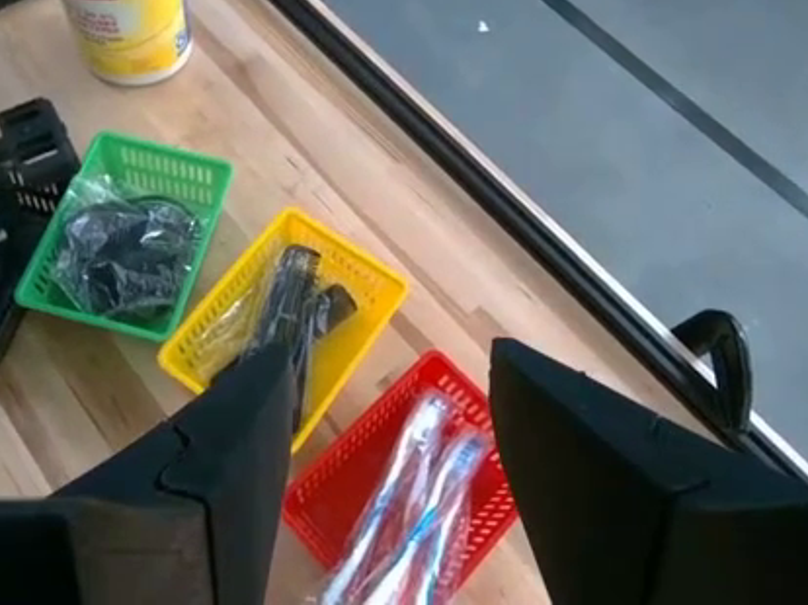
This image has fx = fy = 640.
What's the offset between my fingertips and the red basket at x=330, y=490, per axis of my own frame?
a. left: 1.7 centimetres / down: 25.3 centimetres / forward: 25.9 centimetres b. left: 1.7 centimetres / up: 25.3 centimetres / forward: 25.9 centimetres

a

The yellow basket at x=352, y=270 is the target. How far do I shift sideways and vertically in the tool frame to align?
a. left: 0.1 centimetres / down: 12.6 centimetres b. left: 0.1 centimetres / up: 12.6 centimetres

a

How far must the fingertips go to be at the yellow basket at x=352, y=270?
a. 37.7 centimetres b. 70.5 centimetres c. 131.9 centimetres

a

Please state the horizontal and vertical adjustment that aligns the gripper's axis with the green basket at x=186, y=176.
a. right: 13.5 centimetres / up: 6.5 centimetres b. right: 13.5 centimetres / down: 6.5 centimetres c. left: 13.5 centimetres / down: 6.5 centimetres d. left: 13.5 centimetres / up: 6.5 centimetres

c

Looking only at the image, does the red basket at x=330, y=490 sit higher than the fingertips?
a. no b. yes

a

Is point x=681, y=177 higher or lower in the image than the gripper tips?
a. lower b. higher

b

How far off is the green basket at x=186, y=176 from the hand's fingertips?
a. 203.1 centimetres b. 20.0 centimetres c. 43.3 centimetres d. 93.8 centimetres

c

